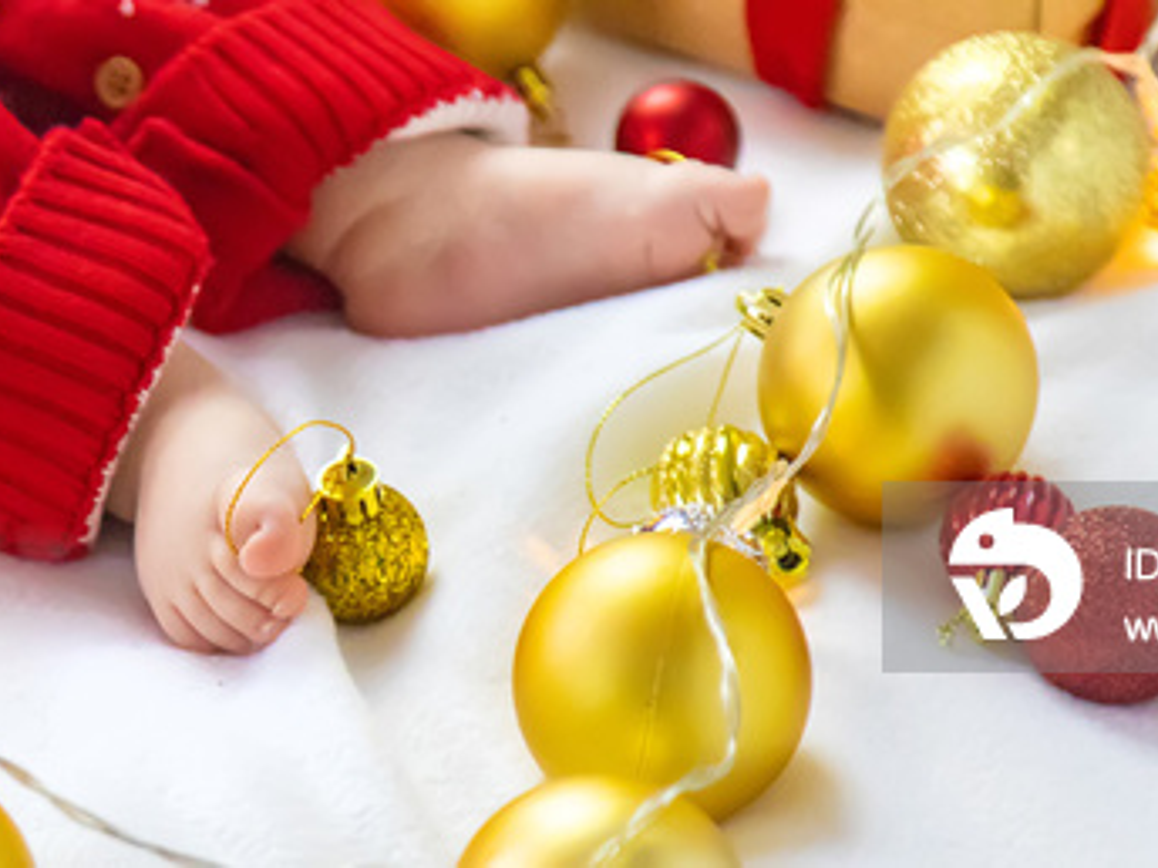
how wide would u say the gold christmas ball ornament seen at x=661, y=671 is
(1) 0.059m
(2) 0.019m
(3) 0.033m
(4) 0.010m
1
